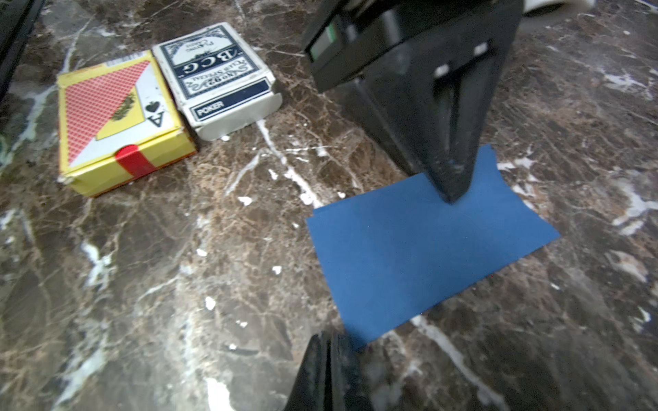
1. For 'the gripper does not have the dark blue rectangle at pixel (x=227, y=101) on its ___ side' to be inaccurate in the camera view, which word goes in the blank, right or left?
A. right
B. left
B
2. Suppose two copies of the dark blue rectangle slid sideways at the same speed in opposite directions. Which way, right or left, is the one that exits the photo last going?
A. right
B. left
A
